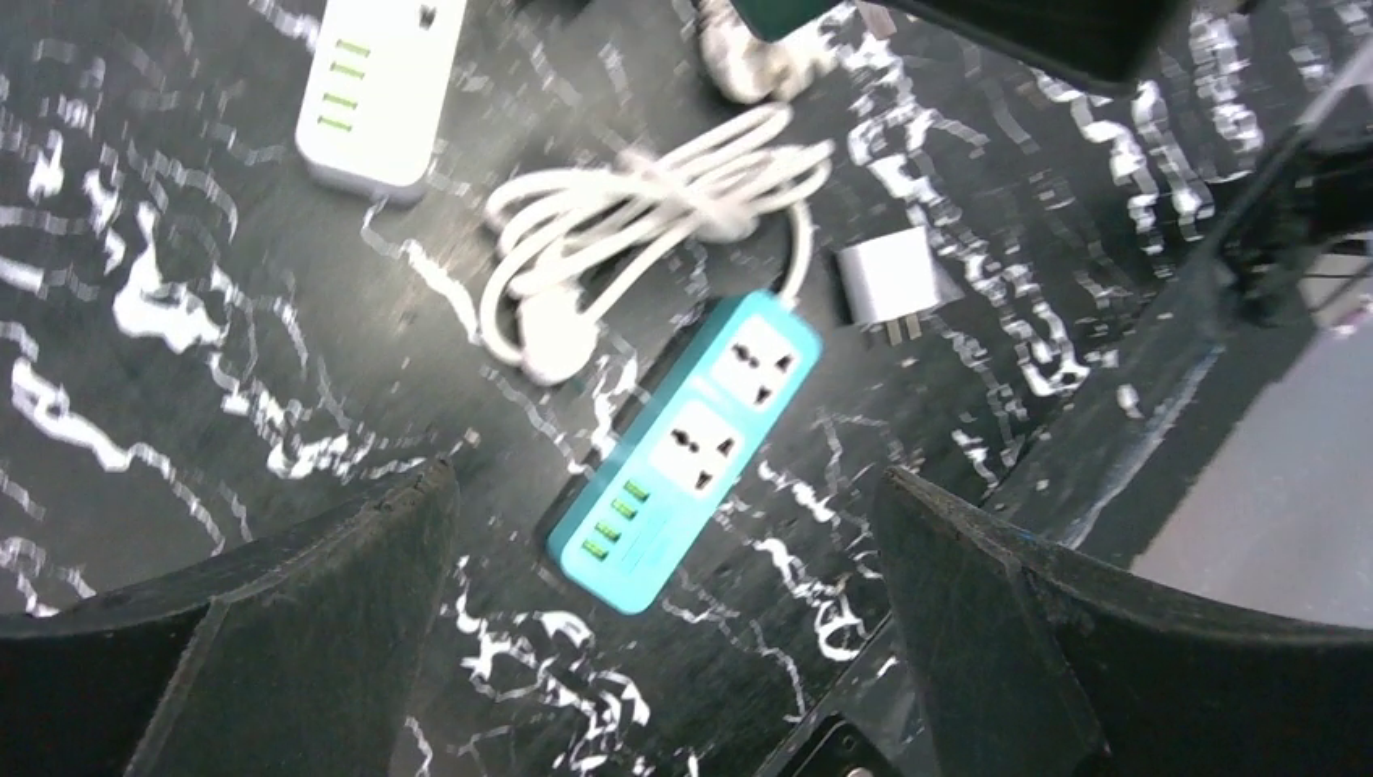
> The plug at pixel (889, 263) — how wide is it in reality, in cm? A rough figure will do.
5
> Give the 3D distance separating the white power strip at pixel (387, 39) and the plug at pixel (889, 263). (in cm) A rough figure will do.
25
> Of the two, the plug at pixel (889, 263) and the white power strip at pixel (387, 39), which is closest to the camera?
white power strip
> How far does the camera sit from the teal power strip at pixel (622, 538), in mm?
311
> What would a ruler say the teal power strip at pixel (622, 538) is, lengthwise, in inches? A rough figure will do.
6
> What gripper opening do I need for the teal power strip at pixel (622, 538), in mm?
54
